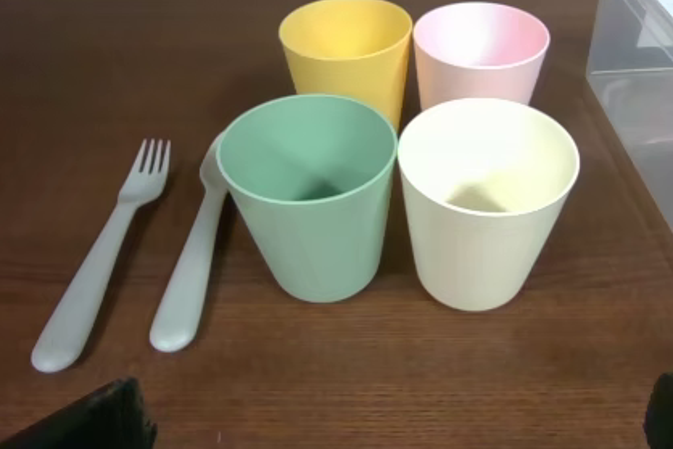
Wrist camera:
aim check on the teal cup @ column 308, row 147, tolerance 1 inch
Answer:
no
What is the fingertip distance to the fork @ column 68, row 329 in inches?
Answer:
8.9
Is the closest approach of the TCP's axis to the pink cup @ column 478, row 39 within 1 inch?
Answer:
no
How much reach is still needed along the approach axis to get level with the teal cup @ column 308, row 147 in inches?
Answer:
7.4
Forward gap along the gripper's axis between gripper tips and the pink cup @ column 478, row 39 in inches?
Answer:
10.8
